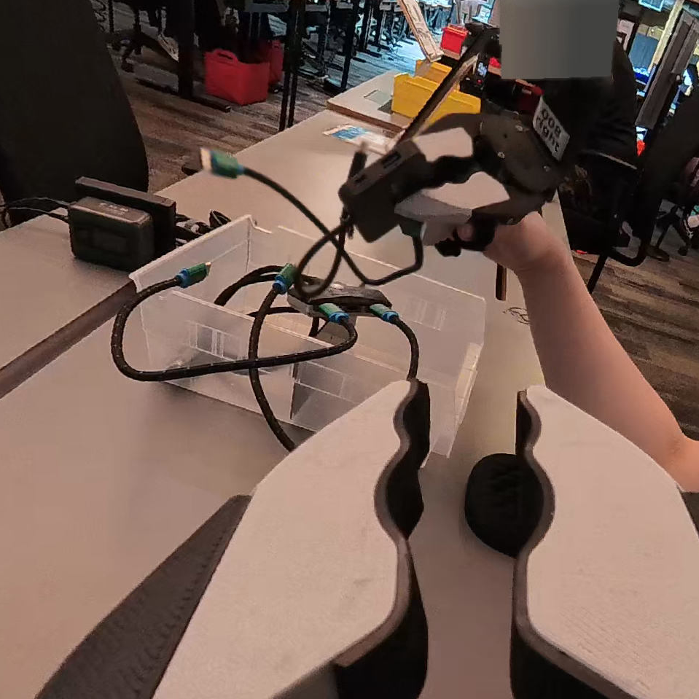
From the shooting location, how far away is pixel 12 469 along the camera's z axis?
0.472m

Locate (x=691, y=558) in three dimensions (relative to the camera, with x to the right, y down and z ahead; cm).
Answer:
(4.7, 2.9, 7.0)

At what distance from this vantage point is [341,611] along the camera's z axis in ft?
0.237

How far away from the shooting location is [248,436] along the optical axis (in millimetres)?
544

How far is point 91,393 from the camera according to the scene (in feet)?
1.840

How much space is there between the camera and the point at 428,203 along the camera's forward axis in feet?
1.376

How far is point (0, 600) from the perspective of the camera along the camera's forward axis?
37.9 cm

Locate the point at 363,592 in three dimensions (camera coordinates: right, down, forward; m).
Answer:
(0.002, 0.033, 0.075)

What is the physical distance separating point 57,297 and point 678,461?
63.0 centimetres

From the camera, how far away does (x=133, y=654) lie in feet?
0.237

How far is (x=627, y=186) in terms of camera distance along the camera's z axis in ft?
6.709

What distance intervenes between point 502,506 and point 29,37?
99.0 cm

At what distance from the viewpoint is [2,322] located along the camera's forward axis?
0.632m

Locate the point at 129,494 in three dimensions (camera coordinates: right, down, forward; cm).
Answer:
(-15.3, 11.4, 46.6)
